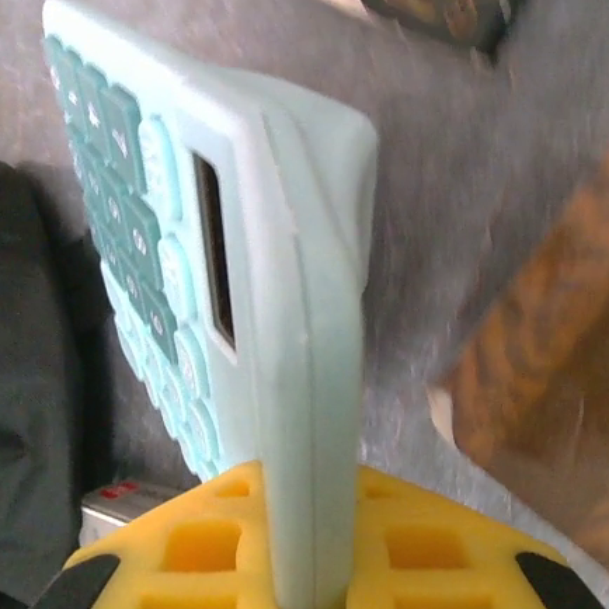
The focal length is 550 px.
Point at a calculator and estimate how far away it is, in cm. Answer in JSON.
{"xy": [226, 178], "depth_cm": 6.7}
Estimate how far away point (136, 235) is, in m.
0.119
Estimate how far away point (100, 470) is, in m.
0.321
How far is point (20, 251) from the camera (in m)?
0.267
